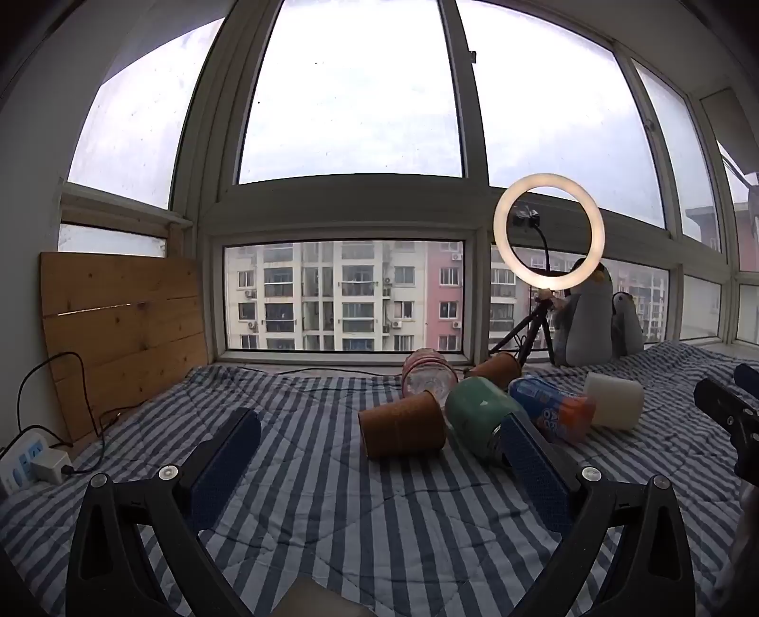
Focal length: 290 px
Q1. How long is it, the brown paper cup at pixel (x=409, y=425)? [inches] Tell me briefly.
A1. I make the brown paper cup at pixel (x=409, y=425) about 3.4 in.

